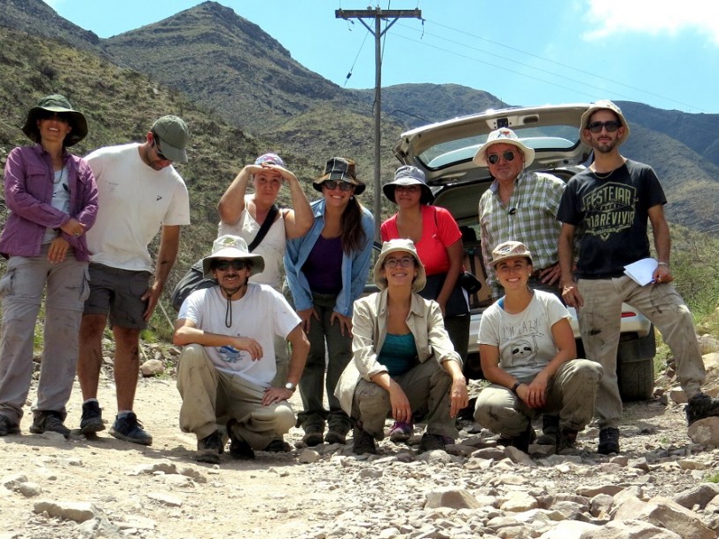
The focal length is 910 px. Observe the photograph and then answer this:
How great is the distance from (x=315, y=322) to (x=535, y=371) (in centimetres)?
163

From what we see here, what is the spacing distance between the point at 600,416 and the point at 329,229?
2182 millimetres

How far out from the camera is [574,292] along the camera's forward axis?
5.67 metres

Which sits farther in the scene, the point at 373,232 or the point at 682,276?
the point at 682,276

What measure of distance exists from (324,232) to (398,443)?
1536 mm

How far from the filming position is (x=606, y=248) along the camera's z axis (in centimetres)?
559

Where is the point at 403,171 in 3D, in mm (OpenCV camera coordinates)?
(314, -695, 6443)

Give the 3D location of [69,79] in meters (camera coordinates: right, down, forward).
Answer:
(-11.13, -7.30, 34.68)

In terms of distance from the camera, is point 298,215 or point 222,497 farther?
point 298,215

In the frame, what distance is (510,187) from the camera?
246 inches

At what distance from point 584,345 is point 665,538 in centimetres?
281

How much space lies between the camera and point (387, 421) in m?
7.33

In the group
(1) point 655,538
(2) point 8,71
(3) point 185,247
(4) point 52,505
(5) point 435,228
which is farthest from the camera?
(2) point 8,71

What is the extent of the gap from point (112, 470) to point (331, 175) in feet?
8.19

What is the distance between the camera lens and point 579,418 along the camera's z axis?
17.7ft

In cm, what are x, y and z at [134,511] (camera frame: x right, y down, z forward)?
(-95, 103, 382)

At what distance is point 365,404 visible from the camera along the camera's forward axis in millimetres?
5372

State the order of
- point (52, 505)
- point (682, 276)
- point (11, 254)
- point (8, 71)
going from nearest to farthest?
point (52, 505) < point (11, 254) < point (682, 276) < point (8, 71)

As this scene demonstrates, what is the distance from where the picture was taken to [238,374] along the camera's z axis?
220 inches

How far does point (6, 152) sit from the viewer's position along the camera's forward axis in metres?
24.2

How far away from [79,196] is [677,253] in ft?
49.0

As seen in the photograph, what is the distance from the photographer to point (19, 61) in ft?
106

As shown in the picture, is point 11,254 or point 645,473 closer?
point 645,473
